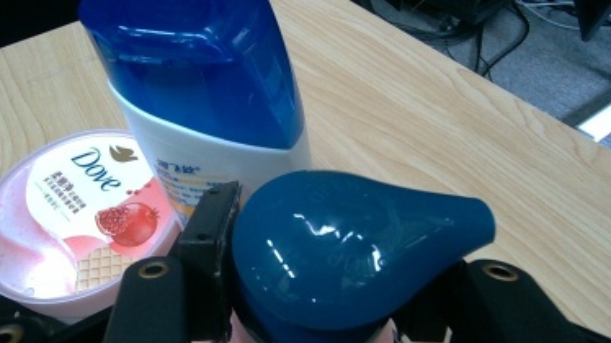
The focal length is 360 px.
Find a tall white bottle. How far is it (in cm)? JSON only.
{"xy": [196, 61], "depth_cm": 7.9}
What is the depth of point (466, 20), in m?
1.379
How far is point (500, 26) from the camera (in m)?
1.457
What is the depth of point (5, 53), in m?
0.369
